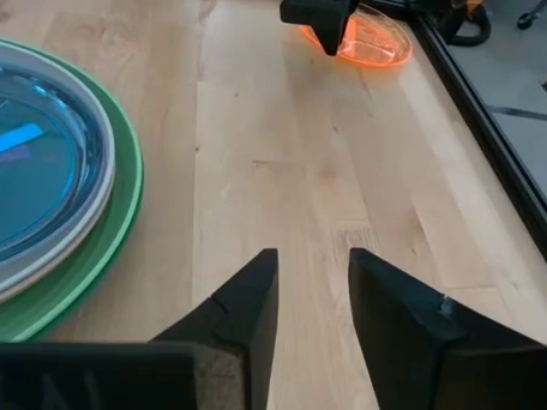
- is the green plate at pixel x=20, y=320 on the gripper's right side
- no
- How far ahead of the fingertips is the green plate at pixel x=20, y=320, measured along the gripper's pointing direction? Round it.
- 0.04 m
- The green plate at pixel x=20, y=320: does the gripper go up or down in its camera picture to point straight at it?
- down
